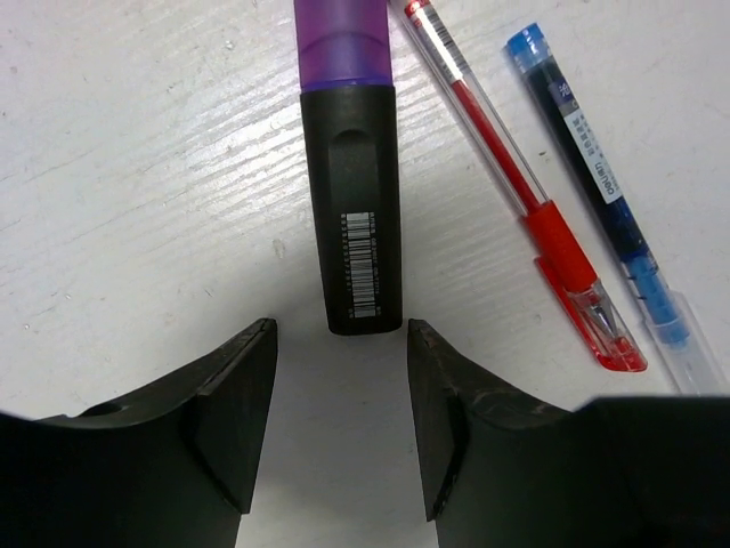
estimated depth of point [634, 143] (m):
0.141
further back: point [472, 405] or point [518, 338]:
point [518, 338]
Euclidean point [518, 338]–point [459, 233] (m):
0.042
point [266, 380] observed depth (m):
0.134
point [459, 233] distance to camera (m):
0.146
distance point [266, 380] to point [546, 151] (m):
0.113
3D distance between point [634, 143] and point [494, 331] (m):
0.075
